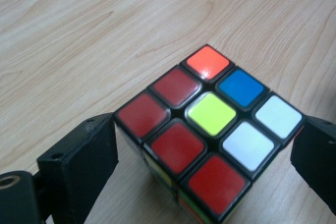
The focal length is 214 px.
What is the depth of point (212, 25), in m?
0.19
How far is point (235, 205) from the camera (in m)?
0.07
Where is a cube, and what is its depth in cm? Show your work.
Position in the image: (207, 130)
Edges: (159, 78), (258, 177)
Span in the image = √((258 − 159)² + (177 − 78)²) = 140 px
Real span ≈ 5.2 cm
Distance = focal length × real span / span in the image = 214 × 5.2 / 140 = 7.9 cm
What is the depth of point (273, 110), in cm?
8.5
